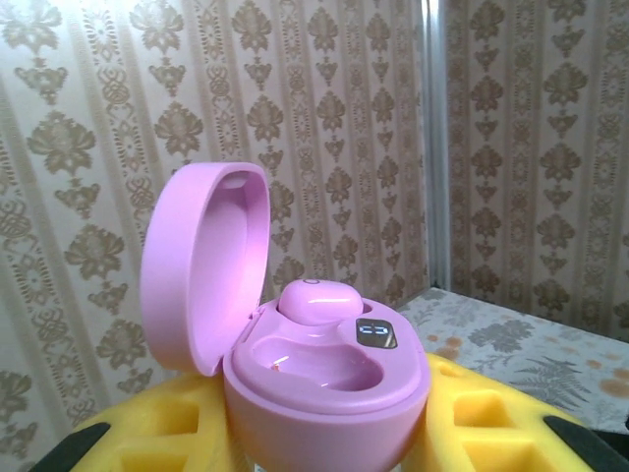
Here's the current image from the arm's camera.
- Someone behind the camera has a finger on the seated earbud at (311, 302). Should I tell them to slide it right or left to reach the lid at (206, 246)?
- left
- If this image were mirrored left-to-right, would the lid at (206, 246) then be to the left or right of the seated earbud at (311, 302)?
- right
